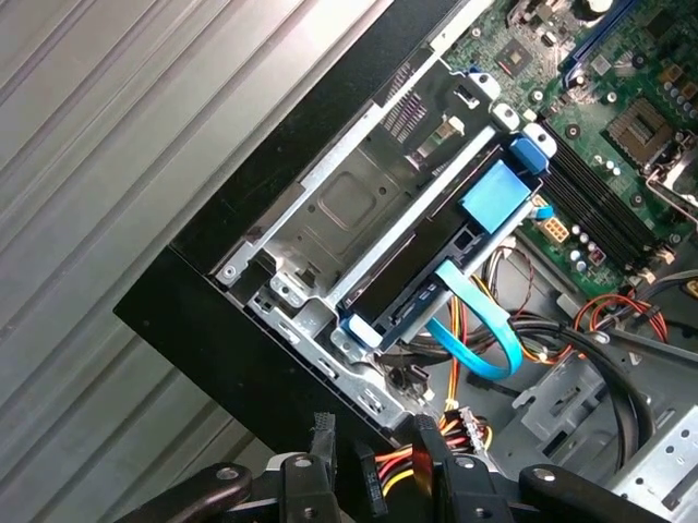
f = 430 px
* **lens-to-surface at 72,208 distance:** 33.3 cm.
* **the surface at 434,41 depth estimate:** 17.2 cm.
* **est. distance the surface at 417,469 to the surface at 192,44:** 33.5 cm.
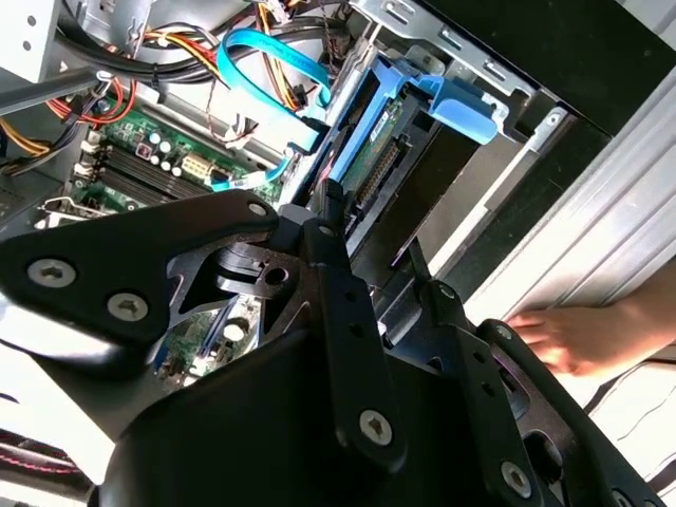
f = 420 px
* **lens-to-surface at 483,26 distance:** 15.1 cm.
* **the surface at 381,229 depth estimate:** 14.1 cm.
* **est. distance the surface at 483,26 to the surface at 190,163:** 24.2 cm.
